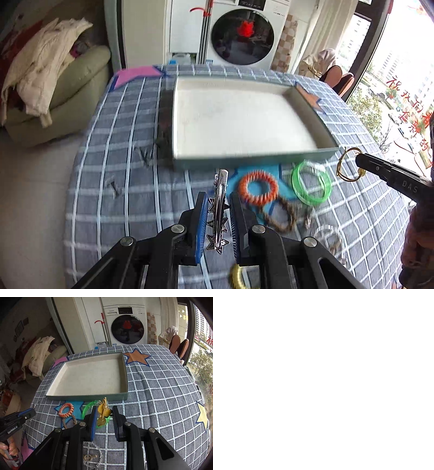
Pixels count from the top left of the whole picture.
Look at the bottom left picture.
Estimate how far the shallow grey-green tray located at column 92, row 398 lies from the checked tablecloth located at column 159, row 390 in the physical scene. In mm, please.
203 mm.
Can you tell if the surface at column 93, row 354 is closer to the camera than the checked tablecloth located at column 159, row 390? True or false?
False.
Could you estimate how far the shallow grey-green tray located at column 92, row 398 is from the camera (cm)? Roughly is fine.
22 cm.
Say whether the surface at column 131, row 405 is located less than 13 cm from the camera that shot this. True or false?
False.
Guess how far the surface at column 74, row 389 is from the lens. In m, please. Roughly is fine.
0.28 m.
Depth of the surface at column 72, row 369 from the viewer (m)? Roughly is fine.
0.37 m.
